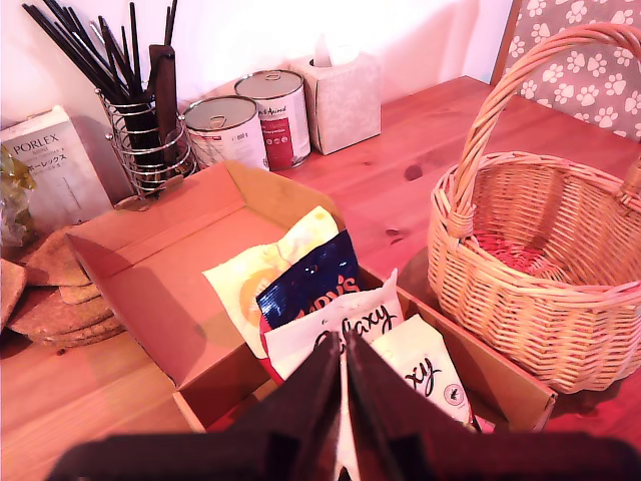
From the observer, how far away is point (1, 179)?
1.674 feet

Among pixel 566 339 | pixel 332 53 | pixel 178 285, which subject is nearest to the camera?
pixel 566 339

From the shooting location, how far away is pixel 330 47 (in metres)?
0.72

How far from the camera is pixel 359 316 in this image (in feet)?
1.12

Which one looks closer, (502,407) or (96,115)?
(502,407)

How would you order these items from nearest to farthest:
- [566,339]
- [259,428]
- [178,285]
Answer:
[259,428], [566,339], [178,285]

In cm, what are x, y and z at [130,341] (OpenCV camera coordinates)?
(-20.7, 10.0, 47.9)

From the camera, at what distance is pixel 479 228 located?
51.2 centimetres

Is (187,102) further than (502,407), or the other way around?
(187,102)

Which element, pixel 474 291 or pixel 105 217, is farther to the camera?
pixel 105 217

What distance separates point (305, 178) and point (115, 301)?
1.152 ft

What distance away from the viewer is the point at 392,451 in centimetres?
7.3

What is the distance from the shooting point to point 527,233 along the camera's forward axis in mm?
488

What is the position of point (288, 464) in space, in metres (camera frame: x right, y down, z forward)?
(-0.006, 0.032, 0.067)

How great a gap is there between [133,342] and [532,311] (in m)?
0.39

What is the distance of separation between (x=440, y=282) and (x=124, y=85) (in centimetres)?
41.2

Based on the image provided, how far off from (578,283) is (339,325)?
0.28 metres

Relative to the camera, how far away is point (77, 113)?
1.931 ft

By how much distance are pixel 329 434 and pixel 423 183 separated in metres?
0.63

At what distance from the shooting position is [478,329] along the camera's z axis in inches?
14.82

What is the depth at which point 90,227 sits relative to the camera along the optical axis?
526mm

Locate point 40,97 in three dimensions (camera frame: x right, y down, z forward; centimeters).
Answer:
(-34.7, -17.9, 55.0)

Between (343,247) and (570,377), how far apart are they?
0.644ft
